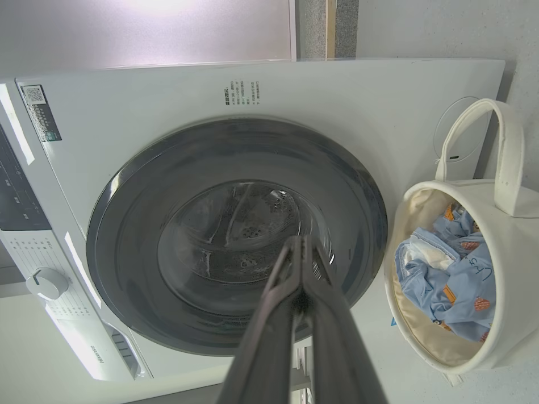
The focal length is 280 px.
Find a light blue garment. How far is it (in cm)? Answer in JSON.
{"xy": [467, 276], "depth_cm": 38.3}
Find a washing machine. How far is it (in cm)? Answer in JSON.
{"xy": [149, 172], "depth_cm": 36.4}
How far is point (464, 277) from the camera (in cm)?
38.8
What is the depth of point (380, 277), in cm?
57.5
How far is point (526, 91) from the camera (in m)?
0.477
